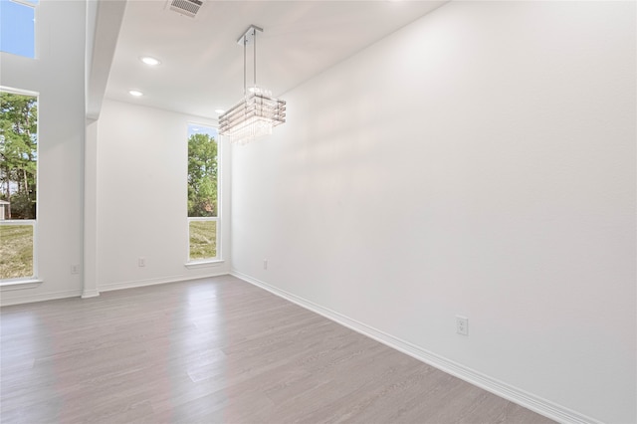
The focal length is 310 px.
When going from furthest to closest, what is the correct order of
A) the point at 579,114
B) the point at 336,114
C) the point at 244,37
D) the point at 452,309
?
the point at 336,114 > the point at 244,37 > the point at 452,309 > the point at 579,114

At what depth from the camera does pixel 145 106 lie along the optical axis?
4621mm

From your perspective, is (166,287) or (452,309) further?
(166,287)

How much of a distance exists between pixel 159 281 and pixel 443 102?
4.67 m

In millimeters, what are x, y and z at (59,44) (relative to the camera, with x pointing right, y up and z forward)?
(-3367, 2178, 3967)

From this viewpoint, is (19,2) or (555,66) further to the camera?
(19,2)

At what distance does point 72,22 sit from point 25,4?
45 centimetres

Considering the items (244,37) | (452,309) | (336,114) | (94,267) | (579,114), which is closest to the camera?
(579,114)

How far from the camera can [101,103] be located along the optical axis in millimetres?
3531

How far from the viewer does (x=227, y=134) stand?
320 cm

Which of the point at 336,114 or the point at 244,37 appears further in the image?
the point at 336,114

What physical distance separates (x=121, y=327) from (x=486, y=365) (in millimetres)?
3247

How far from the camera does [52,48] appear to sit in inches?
155

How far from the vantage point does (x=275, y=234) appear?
4281 mm

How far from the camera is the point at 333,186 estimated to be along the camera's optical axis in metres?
3.34

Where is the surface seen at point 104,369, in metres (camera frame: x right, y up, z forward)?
(-1.59, -1.17, 2.27)

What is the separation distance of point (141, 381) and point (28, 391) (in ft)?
2.23

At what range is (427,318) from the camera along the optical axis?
2441 millimetres

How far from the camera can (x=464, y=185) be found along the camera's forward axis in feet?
7.27

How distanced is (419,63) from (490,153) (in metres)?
0.98

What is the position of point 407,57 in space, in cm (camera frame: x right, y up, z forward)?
(75, 131, 258)

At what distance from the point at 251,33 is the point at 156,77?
1600 mm

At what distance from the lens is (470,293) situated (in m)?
2.17
